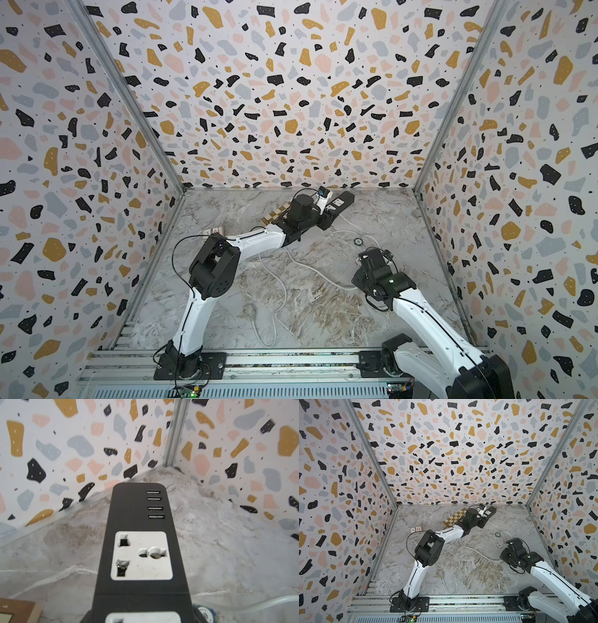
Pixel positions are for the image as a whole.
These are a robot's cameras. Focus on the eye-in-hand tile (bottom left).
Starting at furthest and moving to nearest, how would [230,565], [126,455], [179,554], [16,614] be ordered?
[126,455] > [230,565] > [16,614] > [179,554]

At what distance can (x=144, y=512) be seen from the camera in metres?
0.12

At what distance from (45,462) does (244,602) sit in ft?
1.39

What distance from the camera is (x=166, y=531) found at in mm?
104

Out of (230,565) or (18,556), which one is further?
(230,565)

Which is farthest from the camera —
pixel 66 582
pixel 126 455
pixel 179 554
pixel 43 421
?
pixel 126 455

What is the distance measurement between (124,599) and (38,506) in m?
0.35

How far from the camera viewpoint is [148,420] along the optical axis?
1.530 feet

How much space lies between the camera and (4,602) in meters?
0.19

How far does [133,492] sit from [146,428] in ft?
1.30

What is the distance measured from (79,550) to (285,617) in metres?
0.36

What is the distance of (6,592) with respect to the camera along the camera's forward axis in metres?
0.22

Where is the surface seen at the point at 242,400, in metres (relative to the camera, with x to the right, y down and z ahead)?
(0.216, -0.240, 0.413)

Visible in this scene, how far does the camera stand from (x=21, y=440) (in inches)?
10.58

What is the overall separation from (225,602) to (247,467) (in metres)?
0.33

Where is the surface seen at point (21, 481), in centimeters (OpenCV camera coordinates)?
(-23.2, -4.9, 29.2)

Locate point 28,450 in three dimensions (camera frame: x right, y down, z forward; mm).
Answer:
(-207, -96, 282)

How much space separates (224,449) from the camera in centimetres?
46.7

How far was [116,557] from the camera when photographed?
0.09 m

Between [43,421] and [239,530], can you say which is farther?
[239,530]

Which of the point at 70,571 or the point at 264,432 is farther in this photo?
the point at 264,432

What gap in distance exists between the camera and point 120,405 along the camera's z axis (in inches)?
15.03

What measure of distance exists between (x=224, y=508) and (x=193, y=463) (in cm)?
16.6
